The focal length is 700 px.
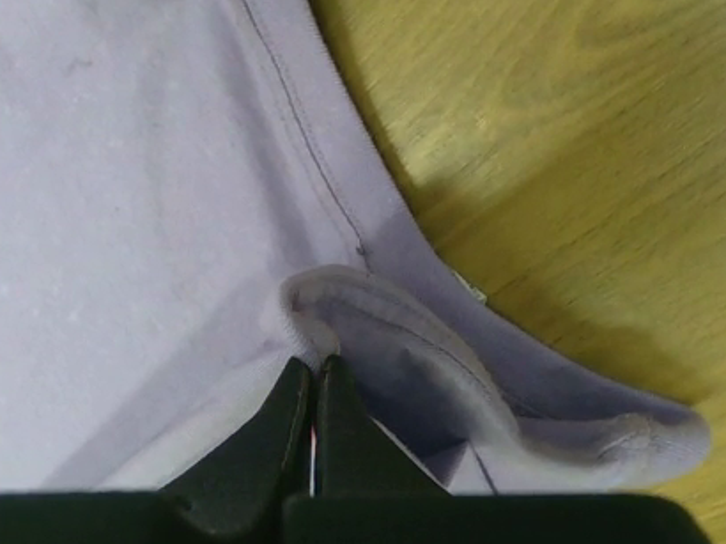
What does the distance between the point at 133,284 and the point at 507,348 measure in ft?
0.416

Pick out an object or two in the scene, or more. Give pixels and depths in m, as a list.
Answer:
- raised collar [484, 374]: 0.189 m

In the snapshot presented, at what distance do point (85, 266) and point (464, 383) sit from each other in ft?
0.457

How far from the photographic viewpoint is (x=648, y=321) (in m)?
0.182

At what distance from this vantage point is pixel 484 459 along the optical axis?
0.192m

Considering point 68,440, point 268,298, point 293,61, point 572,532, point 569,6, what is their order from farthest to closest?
1. point 68,440
2. point 268,298
3. point 293,61
4. point 569,6
5. point 572,532

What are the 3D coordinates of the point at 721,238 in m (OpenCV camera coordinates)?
(0.087, -0.008, 0.169)

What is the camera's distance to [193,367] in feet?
0.781

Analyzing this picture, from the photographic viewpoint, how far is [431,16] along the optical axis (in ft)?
0.577

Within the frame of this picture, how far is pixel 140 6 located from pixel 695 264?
16.7 cm

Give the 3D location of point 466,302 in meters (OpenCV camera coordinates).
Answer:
(0.029, 0.008, 0.194)

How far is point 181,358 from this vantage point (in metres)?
0.239

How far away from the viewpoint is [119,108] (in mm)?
214

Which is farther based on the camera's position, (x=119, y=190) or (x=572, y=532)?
(x=119, y=190)

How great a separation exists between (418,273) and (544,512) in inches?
6.40

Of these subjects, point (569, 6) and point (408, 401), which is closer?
point (569, 6)

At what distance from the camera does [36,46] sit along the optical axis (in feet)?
0.714

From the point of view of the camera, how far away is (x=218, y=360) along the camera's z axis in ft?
0.764
